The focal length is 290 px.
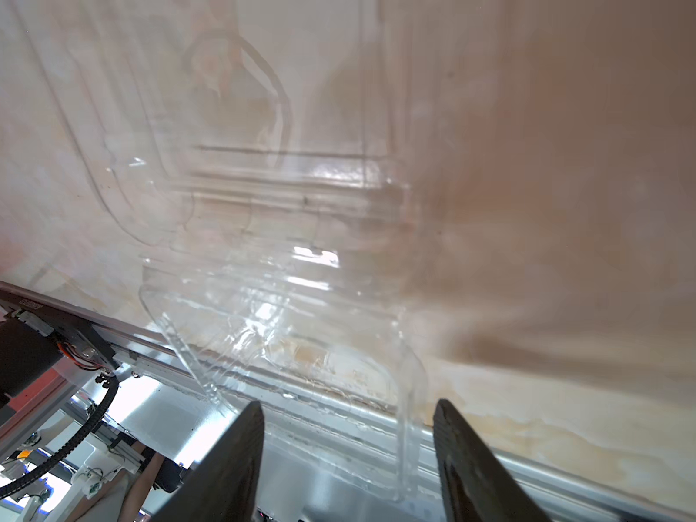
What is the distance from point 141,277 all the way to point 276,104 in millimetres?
144

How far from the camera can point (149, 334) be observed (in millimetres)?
219

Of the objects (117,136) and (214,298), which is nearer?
(117,136)

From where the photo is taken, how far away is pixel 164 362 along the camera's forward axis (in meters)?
0.251

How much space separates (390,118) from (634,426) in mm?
114

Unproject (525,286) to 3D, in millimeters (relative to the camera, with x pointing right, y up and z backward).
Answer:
(48, -6, -79)

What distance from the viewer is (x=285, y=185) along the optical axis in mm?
90

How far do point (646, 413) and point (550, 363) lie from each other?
29 mm

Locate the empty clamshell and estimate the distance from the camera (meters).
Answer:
(288,294), 0.123 meters

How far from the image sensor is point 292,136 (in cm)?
8.0

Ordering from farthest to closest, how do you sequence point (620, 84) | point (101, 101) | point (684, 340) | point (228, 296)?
point (228, 296), point (101, 101), point (684, 340), point (620, 84)

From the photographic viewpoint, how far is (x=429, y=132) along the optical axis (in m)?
0.066

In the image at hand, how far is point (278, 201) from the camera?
0.311ft

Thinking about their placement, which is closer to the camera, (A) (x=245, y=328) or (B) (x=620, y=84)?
(B) (x=620, y=84)

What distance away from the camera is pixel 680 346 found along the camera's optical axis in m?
0.073

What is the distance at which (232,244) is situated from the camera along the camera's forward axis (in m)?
0.117

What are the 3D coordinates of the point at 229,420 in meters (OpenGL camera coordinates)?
(-0.112, -0.140, -0.276)

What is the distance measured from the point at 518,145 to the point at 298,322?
0.104 meters
